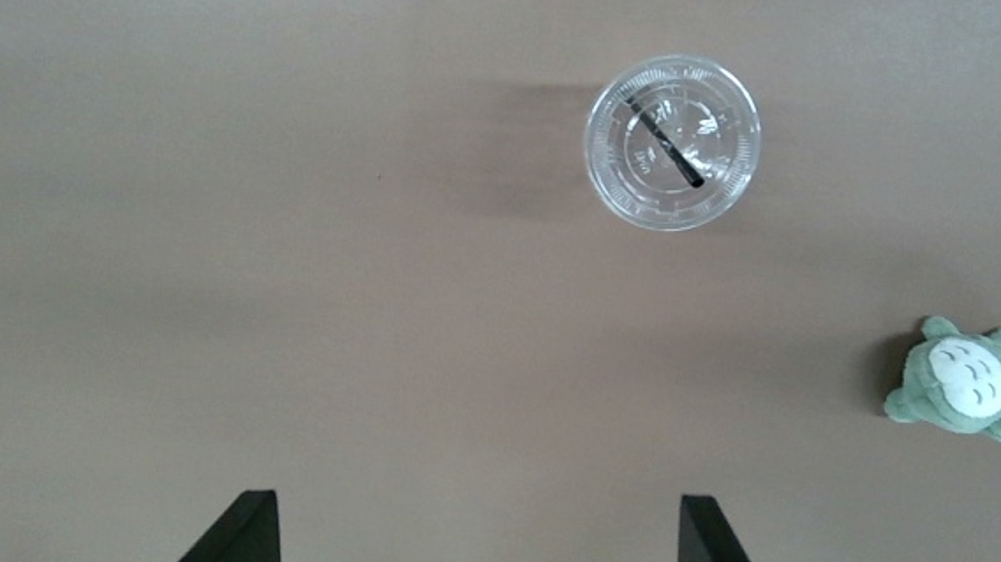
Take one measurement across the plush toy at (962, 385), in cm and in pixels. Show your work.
Actual span ≈ 7.6 cm
Opposite edges: (953, 431), (972, 336)
Span in the image = √((972 − 953)² + (431 − 336)²) = 97 px
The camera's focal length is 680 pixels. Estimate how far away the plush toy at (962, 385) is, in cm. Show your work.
Depth = focal length × actual span / span in the image = 680 × 7.6 / 97 = 53.3 cm
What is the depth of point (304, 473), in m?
0.607
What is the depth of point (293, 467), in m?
0.606
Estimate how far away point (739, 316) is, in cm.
56.3
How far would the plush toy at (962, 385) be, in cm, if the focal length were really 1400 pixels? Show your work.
Depth = focal length × actual span / span in the image = 1400 × 7.6 / 97 = 109.7 cm
